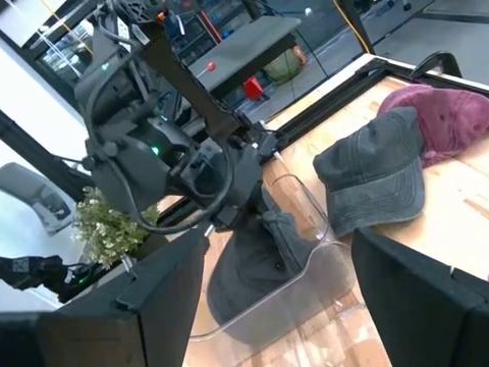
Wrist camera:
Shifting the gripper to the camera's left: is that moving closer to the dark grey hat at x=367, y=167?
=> no
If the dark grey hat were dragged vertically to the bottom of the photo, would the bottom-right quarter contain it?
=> yes
